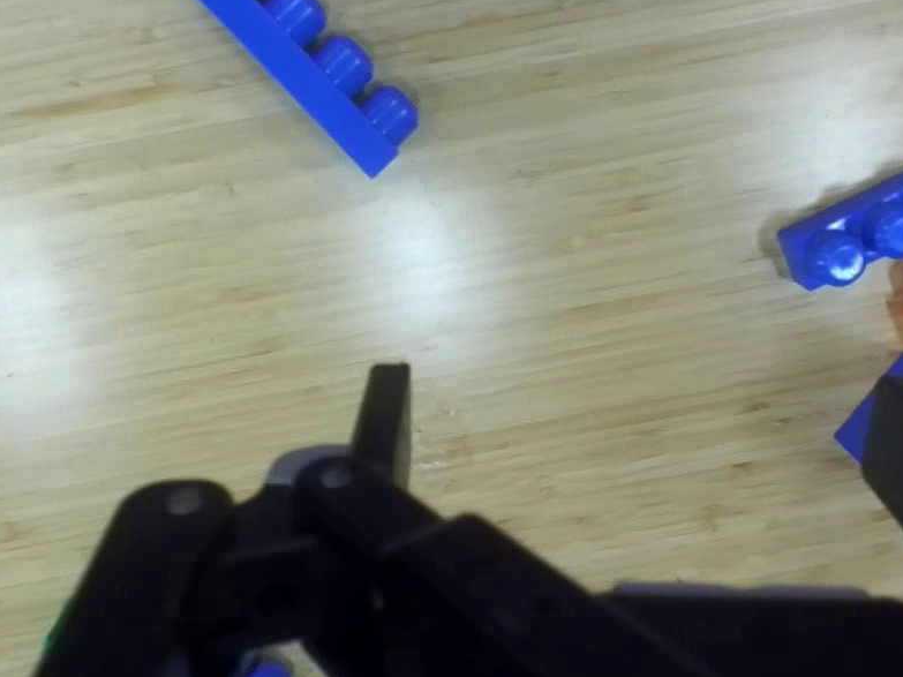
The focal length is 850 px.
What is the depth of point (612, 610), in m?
0.083
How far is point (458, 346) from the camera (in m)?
0.466
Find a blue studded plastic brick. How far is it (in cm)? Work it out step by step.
Location: (270, 19)
Endpoints: (271, 75), (324, 24)
Span in pixels = √((324 - 271)² + (75 - 24)²) = 74 px
Actual span ≈ 3.6 cm
Depth = focal length · actual span / span in pixels = 850 · 3.6 / 74 = 41.4 cm
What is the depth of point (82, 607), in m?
0.089
